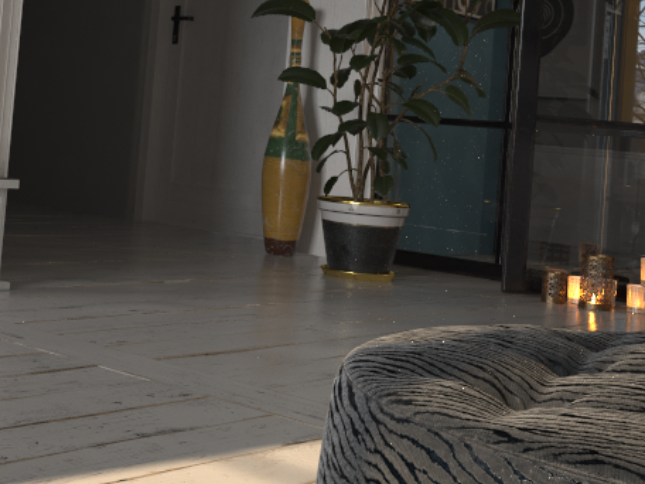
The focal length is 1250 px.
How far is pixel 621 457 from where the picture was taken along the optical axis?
805mm

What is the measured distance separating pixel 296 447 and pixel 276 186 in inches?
130

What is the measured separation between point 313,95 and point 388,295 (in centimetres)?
147

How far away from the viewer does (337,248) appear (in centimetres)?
484

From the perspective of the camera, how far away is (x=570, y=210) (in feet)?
15.8

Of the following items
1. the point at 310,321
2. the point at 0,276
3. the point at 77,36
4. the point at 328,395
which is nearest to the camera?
the point at 328,395

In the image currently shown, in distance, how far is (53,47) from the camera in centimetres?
706

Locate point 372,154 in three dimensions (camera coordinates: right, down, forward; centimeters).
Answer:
(19, -34, 491)

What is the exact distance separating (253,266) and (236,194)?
1.51 m

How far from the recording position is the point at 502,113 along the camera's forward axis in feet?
17.4

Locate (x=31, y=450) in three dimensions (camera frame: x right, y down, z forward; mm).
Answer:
(-448, 321, 1953)

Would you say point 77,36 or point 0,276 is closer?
point 0,276

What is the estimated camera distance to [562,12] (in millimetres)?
4738

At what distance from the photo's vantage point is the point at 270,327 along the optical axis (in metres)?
3.45

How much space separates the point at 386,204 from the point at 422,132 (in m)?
0.83

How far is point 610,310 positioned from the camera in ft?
15.1

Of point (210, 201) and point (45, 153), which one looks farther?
point (45, 153)

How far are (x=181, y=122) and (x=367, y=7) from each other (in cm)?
154

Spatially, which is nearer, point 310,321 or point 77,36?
point 310,321

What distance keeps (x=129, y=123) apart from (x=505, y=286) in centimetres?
267

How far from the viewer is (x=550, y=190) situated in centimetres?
479

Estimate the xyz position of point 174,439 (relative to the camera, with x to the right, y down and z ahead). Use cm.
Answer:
(-25, 32, 212)

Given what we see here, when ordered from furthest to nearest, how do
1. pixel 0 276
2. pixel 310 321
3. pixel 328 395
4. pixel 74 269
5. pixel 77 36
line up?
pixel 77 36 > pixel 74 269 > pixel 0 276 > pixel 310 321 > pixel 328 395
